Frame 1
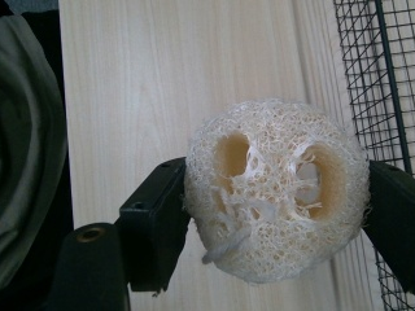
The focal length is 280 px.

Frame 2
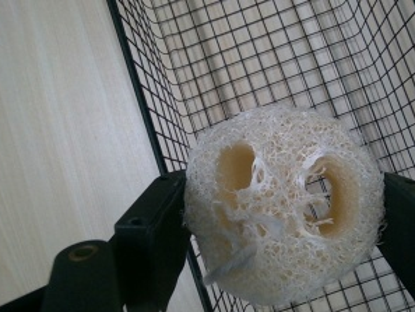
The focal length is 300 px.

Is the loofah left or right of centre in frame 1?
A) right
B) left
A
